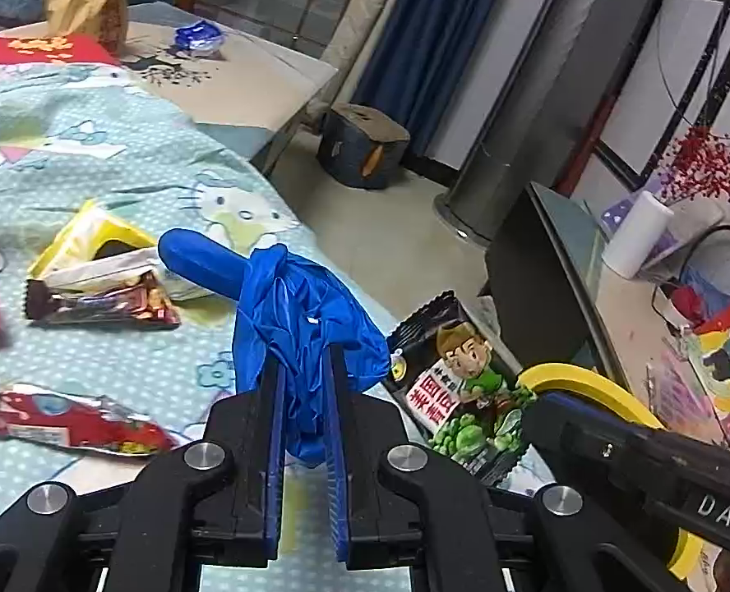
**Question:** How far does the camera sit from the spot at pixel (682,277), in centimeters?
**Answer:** 110.7 cm

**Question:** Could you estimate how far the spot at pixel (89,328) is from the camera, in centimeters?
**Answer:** 23.0 cm

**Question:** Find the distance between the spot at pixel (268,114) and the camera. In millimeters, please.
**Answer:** 980 mm

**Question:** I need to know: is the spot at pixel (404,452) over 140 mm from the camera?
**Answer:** no

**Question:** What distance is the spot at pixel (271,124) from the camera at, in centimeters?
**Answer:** 94.7 cm

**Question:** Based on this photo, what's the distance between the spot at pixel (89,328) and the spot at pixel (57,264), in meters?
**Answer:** 0.041 m

